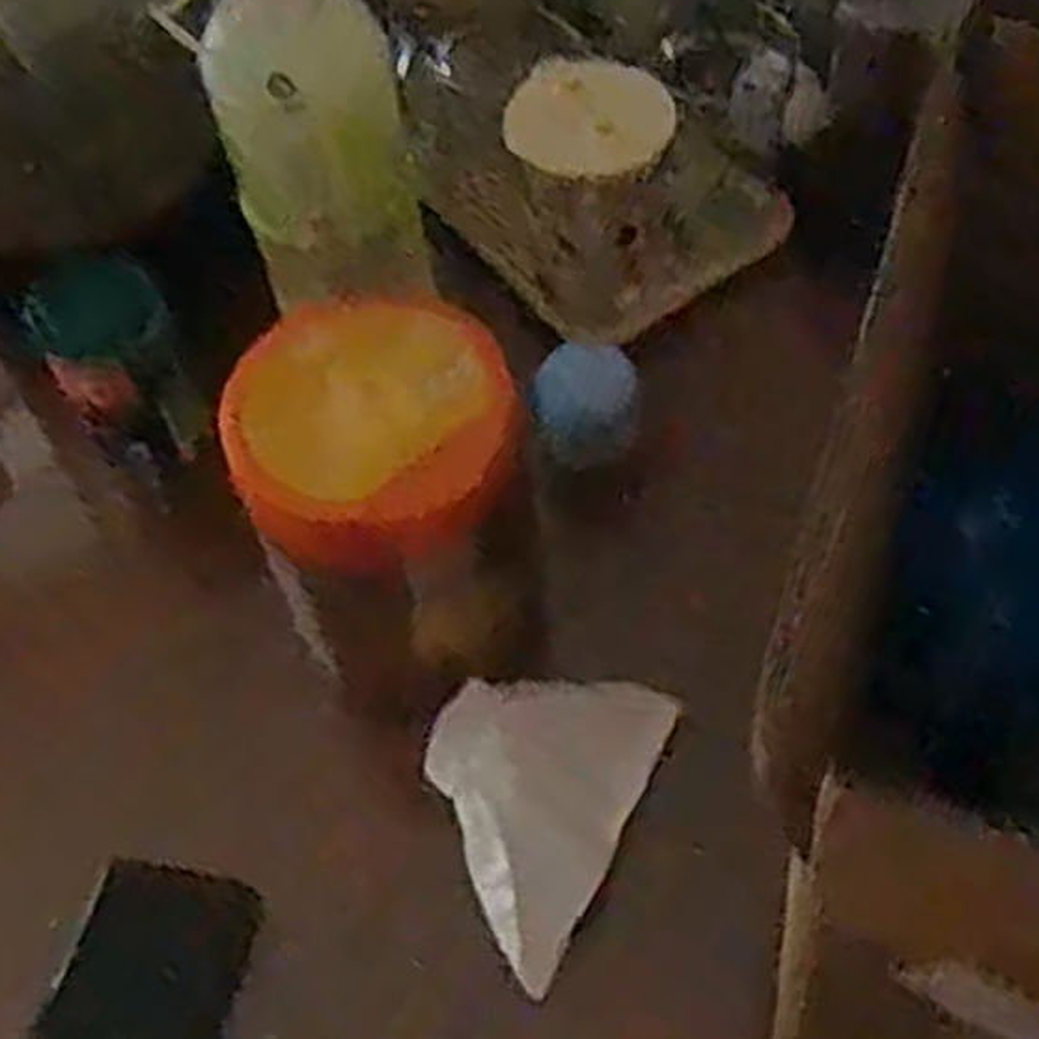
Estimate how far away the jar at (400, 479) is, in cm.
64.4
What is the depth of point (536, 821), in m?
0.649
